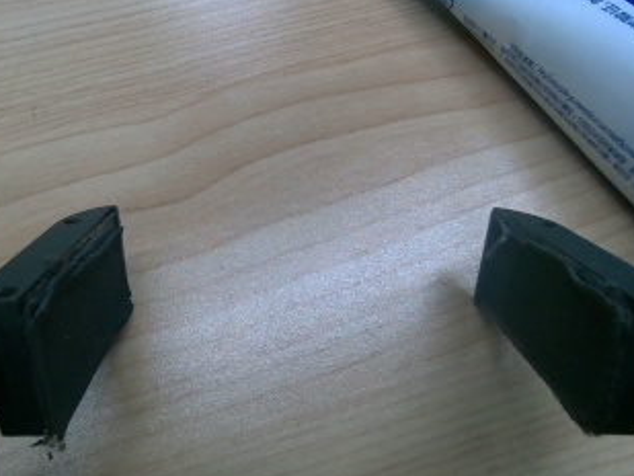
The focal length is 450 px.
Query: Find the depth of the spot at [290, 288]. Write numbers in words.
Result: Eleven centimetres.
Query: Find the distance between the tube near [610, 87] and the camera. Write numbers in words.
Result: Eleven centimetres.
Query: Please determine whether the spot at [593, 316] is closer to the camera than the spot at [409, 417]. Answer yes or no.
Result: Yes.
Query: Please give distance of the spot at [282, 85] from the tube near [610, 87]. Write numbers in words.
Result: Eight centimetres.
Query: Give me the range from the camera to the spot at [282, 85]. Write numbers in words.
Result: Thirteen centimetres.
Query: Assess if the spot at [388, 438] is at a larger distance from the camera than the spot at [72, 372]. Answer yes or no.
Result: Yes.
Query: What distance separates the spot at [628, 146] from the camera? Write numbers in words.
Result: Eleven centimetres.
